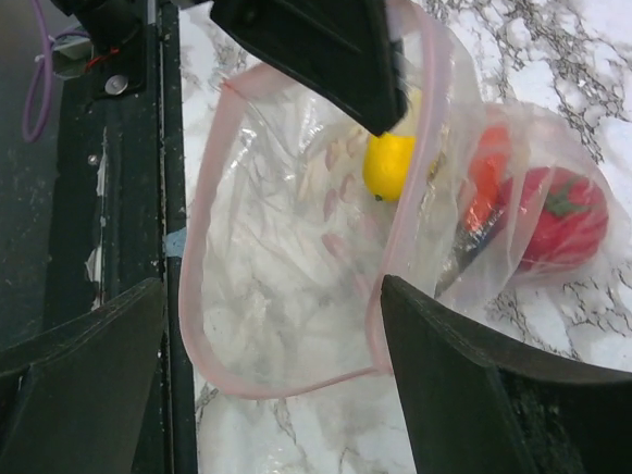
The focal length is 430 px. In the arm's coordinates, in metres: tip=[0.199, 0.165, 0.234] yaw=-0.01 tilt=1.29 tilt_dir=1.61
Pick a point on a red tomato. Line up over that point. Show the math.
Red tomato: pixel (570, 234)
Where the gripper would land: (331, 362)
Error right in the image ≈ 0.172 m
Error up in the image ≈ 0.069 m
Image right, in the arm's axes = (cos(yaw), sin(yaw)) = (cos(-0.01), sin(-0.01)) = (1.000, -0.010)
Image up, in the arm's axes = (-sin(yaw), cos(yaw)) = (0.010, 1.000)
Move = error right × image right + error up × image up = 0.172 × (1.000, -0.010) + 0.069 × (0.010, 1.000) = (0.173, 0.067) m
New position = tip + move = (0.199, 0.165) + (0.173, 0.067) = (0.372, 0.232) m
Distance to move = √(0.173² + 0.067²) = 0.186 m
Already lined up (within 0.02 m)? 0.186 ≥ 0.02, so no
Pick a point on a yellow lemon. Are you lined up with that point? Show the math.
Yellow lemon: pixel (388, 152)
Where the gripper would land: (331, 362)
Error right in the image ≈ 0.059 m
Error up in the image ≈ 0.151 m
Image right, in the arm's axes = (cos(yaw), sin(yaw)) = (cos(-0.01), sin(-0.01)) = (1.000, -0.010)
Image up, in the arm's axes = (-sin(yaw), cos(yaw)) = (0.010, 1.000)
Move = error right × image right + error up × image up = 0.059 × (1.000, -0.010) + 0.151 × (0.010, 1.000) = (0.061, 0.150) m
New position = tip + move = (0.199, 0.165) + (0.061, 0.150) = (0.260, 0.315) m
Distance to move = √(0.061² + 0.150²) = 0.162 m
Lined up (within 0.02 m)? 0.162 ≥ 0.02, so no
